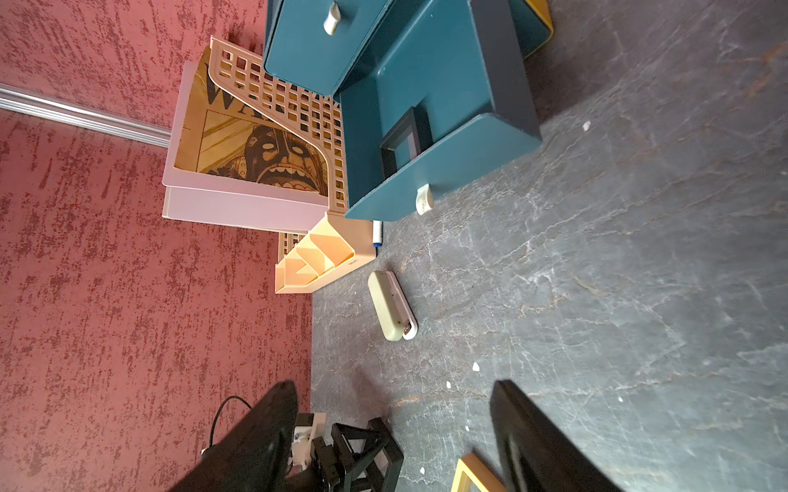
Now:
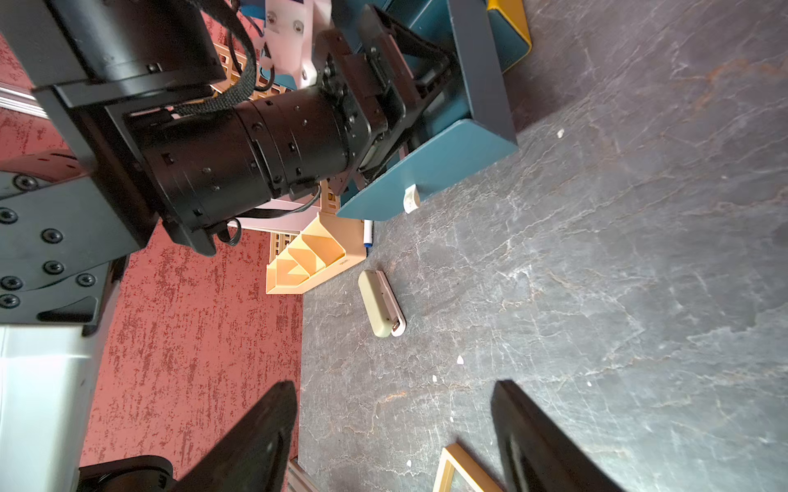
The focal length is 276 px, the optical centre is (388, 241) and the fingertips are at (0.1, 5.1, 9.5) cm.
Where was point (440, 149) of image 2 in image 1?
[456, 146]
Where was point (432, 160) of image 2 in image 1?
[447, 159]
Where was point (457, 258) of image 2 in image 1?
[472, 259]
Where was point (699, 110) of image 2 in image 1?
[753, 96]
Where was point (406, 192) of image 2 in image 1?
[418, 193]
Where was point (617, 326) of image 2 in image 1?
[653, 338]
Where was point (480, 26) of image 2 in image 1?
[499, 10]
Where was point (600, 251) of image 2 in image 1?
[633, 255]
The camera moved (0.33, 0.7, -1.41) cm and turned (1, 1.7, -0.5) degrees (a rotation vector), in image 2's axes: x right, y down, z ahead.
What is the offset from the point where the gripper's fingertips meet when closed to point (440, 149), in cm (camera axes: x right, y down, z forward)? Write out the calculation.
In image 1: (456, 146)
Lens distortion: small
Corrected for the turn = (456, 146) rotated by (-1, -1.7, 0.5) degrees = (448, 153)
Disparity in x = 448 - 440 = 8 px, too small to triangulate
Depth by eye: about 20.3 cm
Right of the camera: about 3.8 cm
Down from the camera: about -6.3 cm
Offset = (right, down, depth) - fingertips = (3.8, -6.3, 20.3) - (0.1, 5.1, 9.5) = (3.7, -11.4, 10.8) cm
Is that point where the fingertips would close? no
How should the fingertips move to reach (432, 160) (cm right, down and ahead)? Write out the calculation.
In image 1: (447, 159)
Lens distortion: small
Corrected for the turn = (447, 159) rotated by (-1, -1.7, 0.5) degrees = (439, 165)
Disparity in x = 439 - 432 = 7 px, too small to triangulate
Depth by eye: about 21.8 cm
Right of the camera: about 3.4 cm
Down from the camera: about -6.0 cm
Offset = (right, down, depth) - fingertips = (3.4, -6.0, 21.8) - (0.1, 5.1, 9.5) = (3.3, -11.1, 12.3) cm
Is that point where the fingertips would close? no
